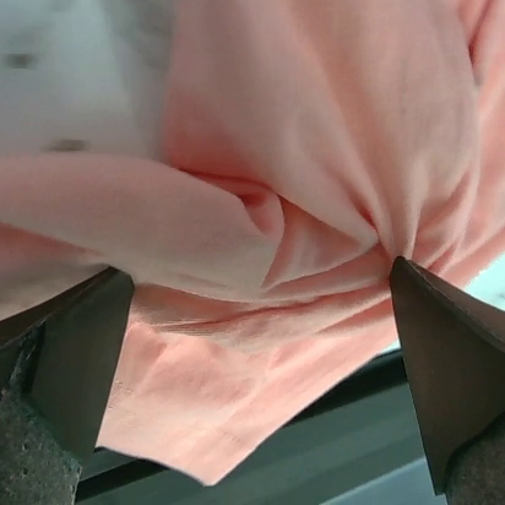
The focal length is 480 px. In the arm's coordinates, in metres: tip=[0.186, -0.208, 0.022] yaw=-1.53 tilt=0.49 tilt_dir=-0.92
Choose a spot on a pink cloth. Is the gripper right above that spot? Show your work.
Pink cloth: at (392, 87)
Going straight down, the gripper lands at: (256, 272)
Error right in the image: about 0.043 m
Error up in the image: about 0.052 m
Image right, in the arm's axes = (cos(yaw), sin(yaw)) = (cos(-1.53), sin(-1.53)) = (0.041, -0.999)
Image up, in the arm's axes = (-sin(yaw), cos(yaw)) = (0.999, 0.041)
Move = error right * image right + error up * image up = 0.043 * (0.041, -0.999) + 0.052 * (0.999, 0.041) = (0.054, -0.041) m
New position = tip + move = (0.186, -0.208) + (0.054, -0.041) = (0.240, -0.249) m
Distance to move = sqrt(0.054^2 + (-0.041)^2) = 0.068 m
Lined up (within 0.02 m)? 0.068 >= 0.02, so no
